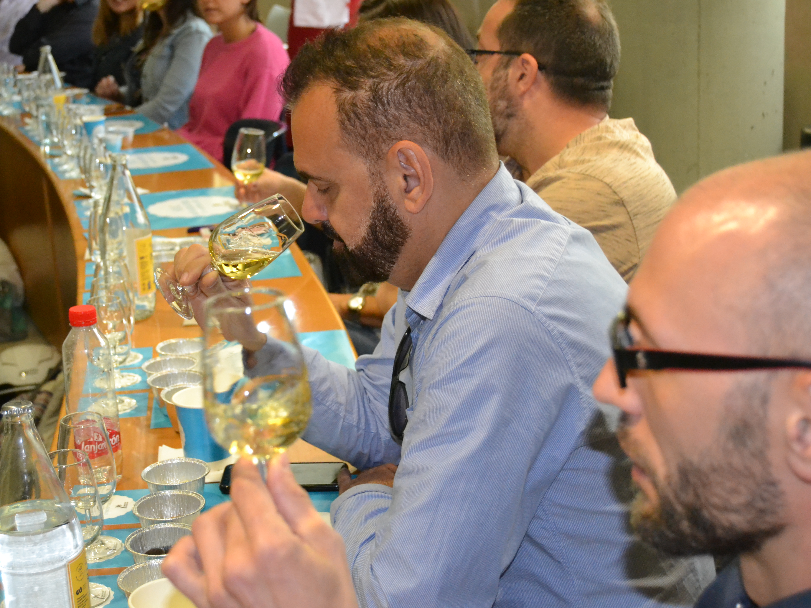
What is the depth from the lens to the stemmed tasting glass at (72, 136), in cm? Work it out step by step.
Edge pixels: (75, 103), (69, 178)
Actual size across the line of sight ≈ 29.2 cm
Size in the image = √((75 - 69)² + (178 - 103)²) = 75 px
Focal length ≈ 930 px
Depth = focal length · actual size / size in the image = 930 · 29.2 / 75 = 362.1 cm
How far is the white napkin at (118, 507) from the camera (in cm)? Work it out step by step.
Edge pixels: (103, 506), (133, 506)
Actual size across the line of sight ≈ 4.6 cm
Size in the image = 133 - 103 = 30 px
Depth = focal length · actual size / size in the image = 930 · 4.6 / 30 = 142.6 cm
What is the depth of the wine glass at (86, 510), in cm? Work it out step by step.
Edge pixels: (66, 449), (107, 560)
Actual size across the line of sight ≈ 15.6 cm
Size in the image = √((107 - 66)² + (560 - 449)²) = 118 px
Depth = focal length · actual size / size in the image = 930 · 15.6 / 118 = 122.9 cm
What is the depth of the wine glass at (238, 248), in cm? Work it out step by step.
Edge pixels: (171, 306), (296, 211)
Actual size across the line of sight ≈ 29.5 cm
Size in the image = √((296 - 171)² + (306 - 211)²) = 157 px
Depth = focal length · actual size / size in the image = 930 · 29.5 / 157 = 174.7 cm
